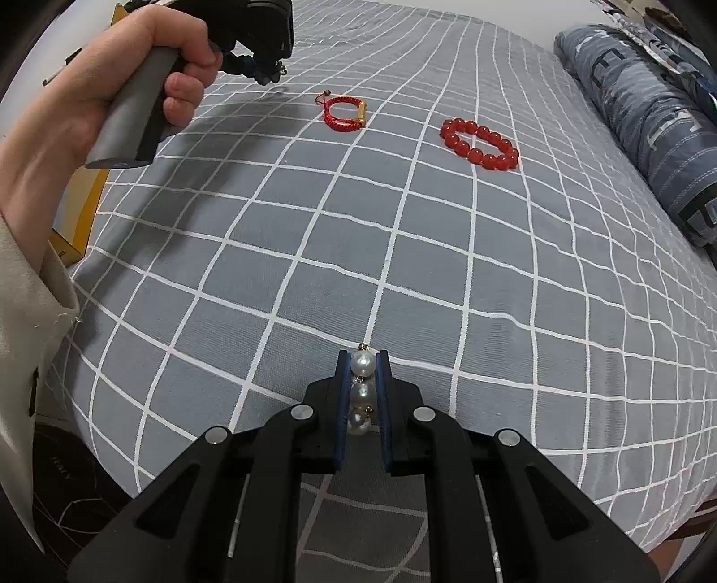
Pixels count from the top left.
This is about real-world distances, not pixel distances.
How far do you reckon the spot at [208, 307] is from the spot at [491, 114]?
Roughly 36.5 cm
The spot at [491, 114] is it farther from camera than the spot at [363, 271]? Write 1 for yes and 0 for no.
1
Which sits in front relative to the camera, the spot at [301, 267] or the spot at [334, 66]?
The spot at [301, 267]
